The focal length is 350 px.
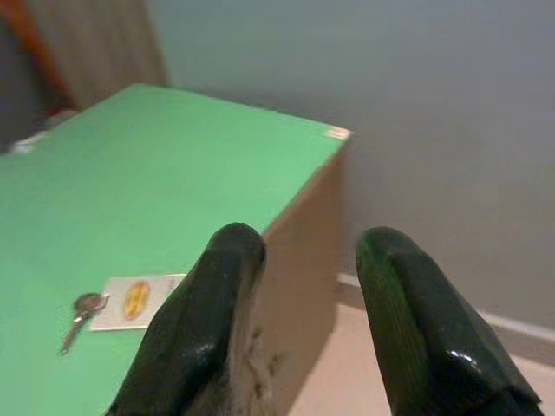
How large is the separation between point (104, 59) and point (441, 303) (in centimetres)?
95.5

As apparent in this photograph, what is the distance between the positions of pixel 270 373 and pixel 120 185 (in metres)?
0.327

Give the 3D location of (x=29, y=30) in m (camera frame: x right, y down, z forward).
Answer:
(-0.621, -0.436, 0.870)

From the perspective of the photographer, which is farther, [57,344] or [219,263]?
[57,344]

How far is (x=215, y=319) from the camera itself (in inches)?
2.40

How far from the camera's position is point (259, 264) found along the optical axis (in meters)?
0.093

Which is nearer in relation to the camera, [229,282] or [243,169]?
[229,282]

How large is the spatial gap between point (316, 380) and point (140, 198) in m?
0.563

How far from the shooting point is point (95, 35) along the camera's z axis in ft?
2.632

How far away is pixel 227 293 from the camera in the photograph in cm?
6.6

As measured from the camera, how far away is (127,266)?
0.345 metres

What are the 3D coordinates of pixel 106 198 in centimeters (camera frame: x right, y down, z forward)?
(-21.5, -1.1, 43.4)

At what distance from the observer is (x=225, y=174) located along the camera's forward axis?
0.450 m

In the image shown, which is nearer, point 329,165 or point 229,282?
point 229,282

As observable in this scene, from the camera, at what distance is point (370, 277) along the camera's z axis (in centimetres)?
8.9

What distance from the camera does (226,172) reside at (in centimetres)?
45.3

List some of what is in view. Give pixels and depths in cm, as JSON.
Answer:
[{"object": "white tag", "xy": [137, 300], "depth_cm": 31.0}, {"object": "key", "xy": [81, 314], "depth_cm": 30.5}]

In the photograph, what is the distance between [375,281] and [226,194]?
347 millimetres
